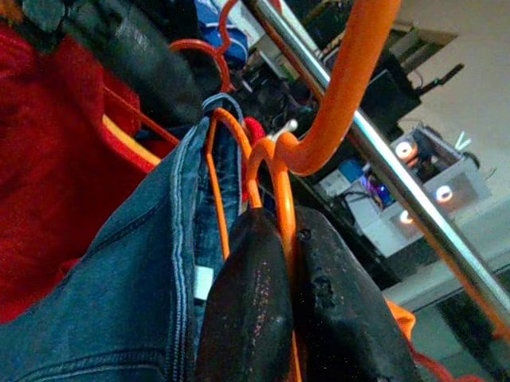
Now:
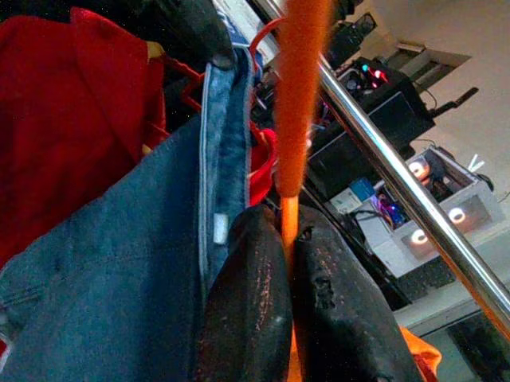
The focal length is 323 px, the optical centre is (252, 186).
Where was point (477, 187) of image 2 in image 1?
[464, 165]
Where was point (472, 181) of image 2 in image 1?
[458, 160]
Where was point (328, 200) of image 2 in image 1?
[318, 183]
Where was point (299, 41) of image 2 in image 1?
moved
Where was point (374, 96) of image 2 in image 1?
hidden
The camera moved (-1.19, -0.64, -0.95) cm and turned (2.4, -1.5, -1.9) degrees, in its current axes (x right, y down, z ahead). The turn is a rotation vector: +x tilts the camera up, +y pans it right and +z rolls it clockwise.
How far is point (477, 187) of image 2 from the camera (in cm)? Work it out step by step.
Same point in image 1: (464, 165)
Lens distortion: small
With the camera's turn undone = (464, 165) rotated by (-2.4, 1.5, 1.9) degrees = (476, 186)
Disparity in x = 476 - 477 = -1 px, too small to triangulate
Depth by eye ≈ 109.3 cm
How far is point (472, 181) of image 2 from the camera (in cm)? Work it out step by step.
Same point in image 1: (458, 160)
Lens distortion: small
With the camera's turn undone = (458, 160) rotated by (-2.4, 1.5, 1.9) degrees = (470, 180)
Disparity in x = 470 - 472 = -2 px, too small to triangulate
Depth by eye ≈ 113.2 cm
